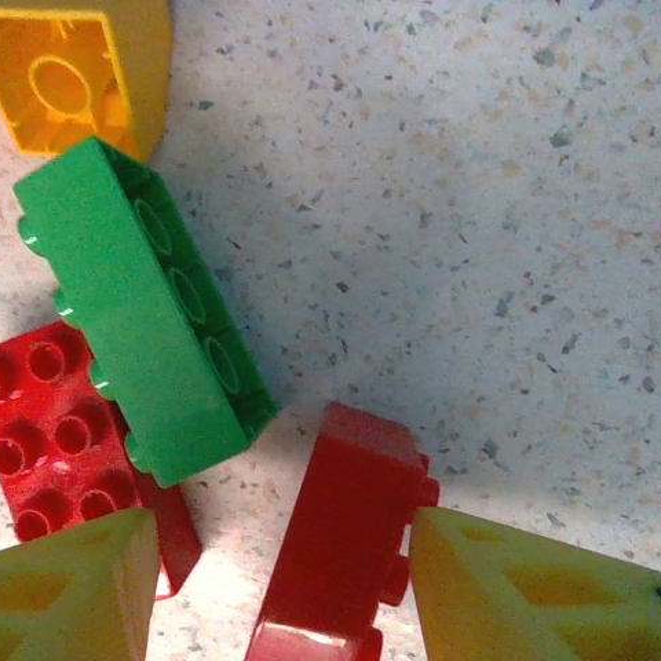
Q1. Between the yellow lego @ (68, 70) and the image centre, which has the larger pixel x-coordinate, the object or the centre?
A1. the centre

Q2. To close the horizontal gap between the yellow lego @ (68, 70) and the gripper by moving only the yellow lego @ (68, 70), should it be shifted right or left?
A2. right

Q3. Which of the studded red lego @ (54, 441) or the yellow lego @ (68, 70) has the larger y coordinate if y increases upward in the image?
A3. the yellow lego

